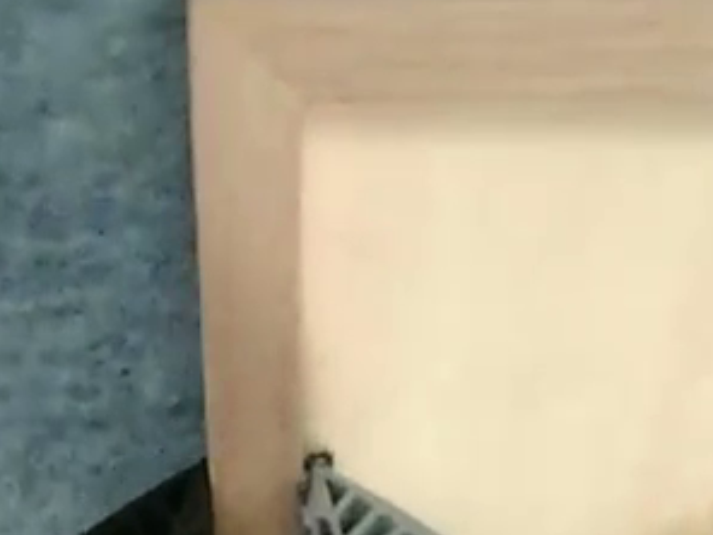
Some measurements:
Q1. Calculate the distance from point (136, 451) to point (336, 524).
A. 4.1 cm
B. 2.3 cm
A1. B

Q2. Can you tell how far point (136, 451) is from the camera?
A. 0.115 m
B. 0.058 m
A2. A

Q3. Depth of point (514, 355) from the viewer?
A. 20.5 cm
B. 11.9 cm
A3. B

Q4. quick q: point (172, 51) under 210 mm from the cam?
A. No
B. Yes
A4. B

